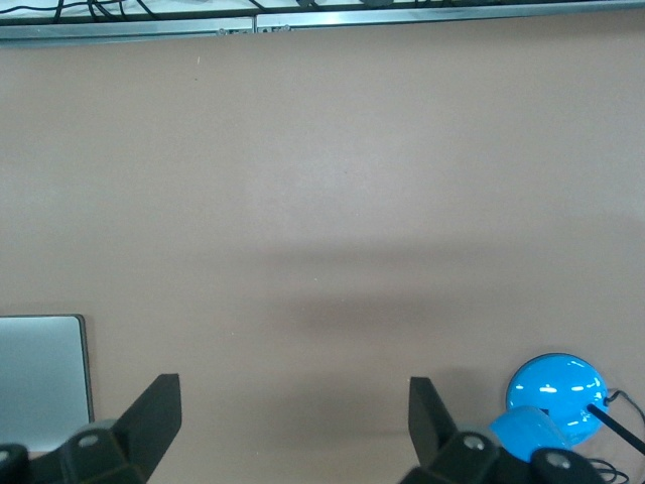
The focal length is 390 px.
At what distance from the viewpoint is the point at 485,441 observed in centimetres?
10.3

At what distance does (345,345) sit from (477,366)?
7.70 inches

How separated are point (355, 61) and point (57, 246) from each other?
1.684 feet

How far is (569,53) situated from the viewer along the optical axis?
1.718 ft

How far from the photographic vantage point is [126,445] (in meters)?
0.112

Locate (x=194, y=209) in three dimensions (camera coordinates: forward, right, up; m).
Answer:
(0.565, -0.190, 0.050)

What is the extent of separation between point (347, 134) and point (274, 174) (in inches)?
4.60

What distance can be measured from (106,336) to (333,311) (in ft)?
1.139

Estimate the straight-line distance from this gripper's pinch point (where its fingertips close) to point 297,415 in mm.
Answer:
469

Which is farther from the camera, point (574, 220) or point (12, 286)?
point (12, 286)

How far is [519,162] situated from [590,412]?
1.206ft

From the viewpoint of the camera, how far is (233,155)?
55.6cm

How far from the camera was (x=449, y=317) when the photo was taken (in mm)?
563

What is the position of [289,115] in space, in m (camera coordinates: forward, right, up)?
(0.548, -0.050, 0.180)

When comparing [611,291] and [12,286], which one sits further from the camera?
[12,286]

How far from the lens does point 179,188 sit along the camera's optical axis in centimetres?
56.4

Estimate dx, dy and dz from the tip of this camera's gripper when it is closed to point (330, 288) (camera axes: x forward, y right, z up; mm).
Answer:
(403, 18, -6)

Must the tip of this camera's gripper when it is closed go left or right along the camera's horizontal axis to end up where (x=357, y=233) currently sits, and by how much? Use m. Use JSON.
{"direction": "right", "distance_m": 0.057}

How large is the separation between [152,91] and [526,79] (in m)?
0.523

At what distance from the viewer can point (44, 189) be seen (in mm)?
572

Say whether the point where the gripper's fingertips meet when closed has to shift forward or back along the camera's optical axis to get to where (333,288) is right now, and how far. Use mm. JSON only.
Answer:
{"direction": "forward", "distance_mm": 403}

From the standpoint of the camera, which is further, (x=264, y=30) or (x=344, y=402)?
(x=344, y=402)

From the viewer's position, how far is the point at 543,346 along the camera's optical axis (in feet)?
1.841

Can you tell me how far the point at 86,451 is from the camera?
10.0cm

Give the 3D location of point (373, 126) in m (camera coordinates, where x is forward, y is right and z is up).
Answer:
(0.544, 0.067, 0.163)
